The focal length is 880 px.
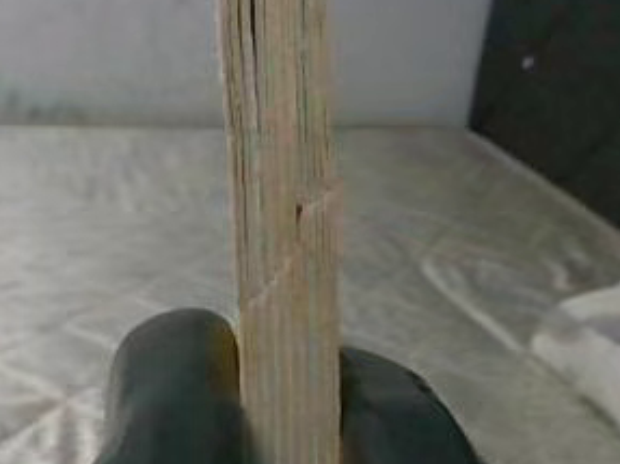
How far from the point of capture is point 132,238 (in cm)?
108.8

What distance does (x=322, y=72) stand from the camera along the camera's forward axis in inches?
3.05

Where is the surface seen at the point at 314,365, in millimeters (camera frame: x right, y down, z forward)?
(0, 11, 73)

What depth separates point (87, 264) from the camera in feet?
3.307

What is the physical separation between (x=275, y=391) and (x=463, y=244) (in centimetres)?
115.3

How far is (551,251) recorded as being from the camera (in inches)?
47.95

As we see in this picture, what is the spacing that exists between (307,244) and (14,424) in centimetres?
71.1

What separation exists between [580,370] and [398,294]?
238 mm

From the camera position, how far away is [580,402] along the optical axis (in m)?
0.887

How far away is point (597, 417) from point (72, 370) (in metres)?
0.505

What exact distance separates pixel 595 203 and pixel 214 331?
4.385 ft

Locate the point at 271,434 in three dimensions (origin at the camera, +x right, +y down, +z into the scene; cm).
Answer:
(-0.3, 1.7, 7.2)

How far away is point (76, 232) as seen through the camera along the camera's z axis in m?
1.088

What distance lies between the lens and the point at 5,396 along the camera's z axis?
0.752 metres

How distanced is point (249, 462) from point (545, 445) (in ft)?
2.584

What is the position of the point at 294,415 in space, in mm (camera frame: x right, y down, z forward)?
(-1, 15, 72)

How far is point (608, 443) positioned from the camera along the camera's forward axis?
82.7 centimetres

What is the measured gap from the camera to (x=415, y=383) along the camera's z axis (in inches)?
3.24
